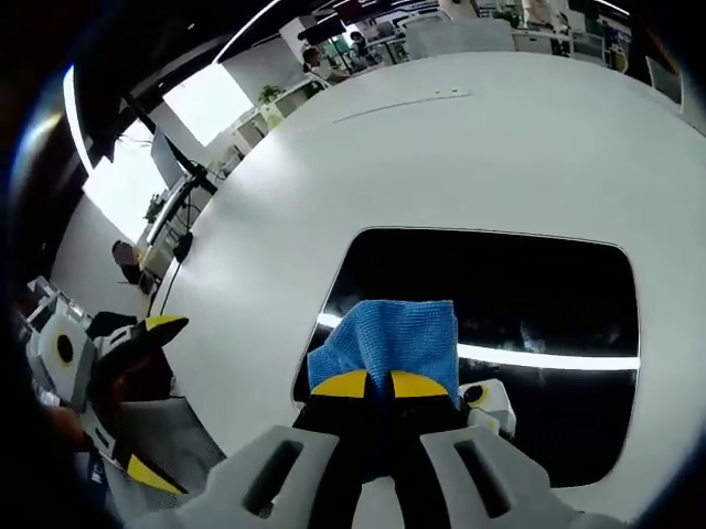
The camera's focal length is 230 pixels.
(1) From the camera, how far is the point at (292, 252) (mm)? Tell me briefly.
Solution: The scene depth at the point at (292, 252) is 237 millimetres.
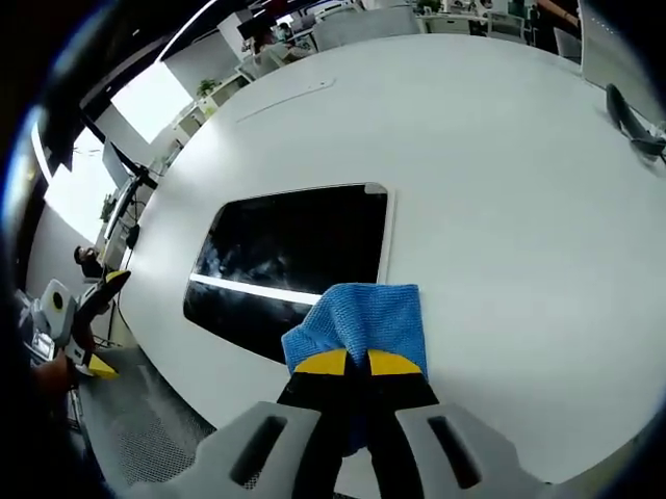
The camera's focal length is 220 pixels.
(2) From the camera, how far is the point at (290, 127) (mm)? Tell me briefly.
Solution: The scene depth at the point at (290, 127) is 306 millimetres.
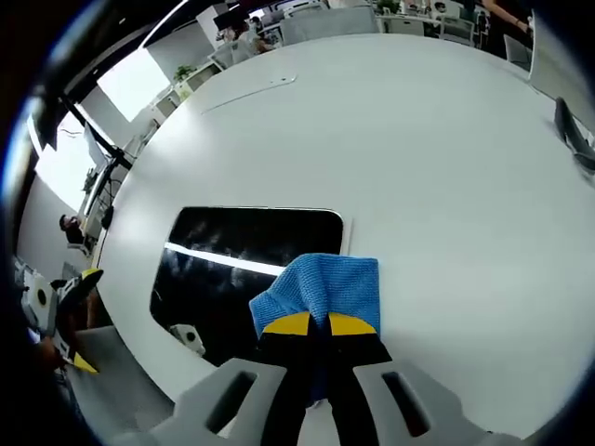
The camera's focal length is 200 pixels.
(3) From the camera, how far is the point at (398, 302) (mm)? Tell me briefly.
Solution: The scene depth at the point at (398, 302) is 121 millimetres.
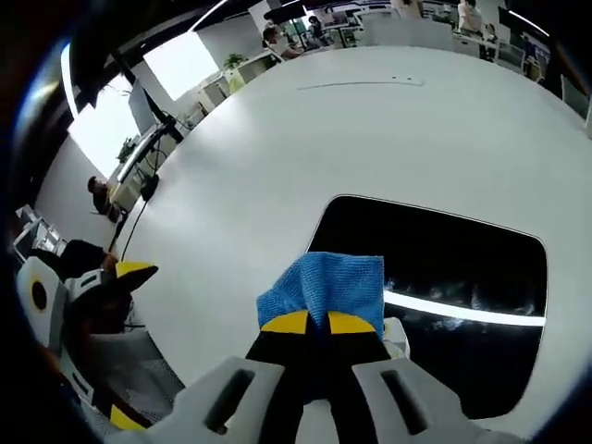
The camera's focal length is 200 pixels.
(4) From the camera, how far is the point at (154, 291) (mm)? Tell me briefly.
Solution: The scene depth at the point at (154, 291) is 213 millimetres.
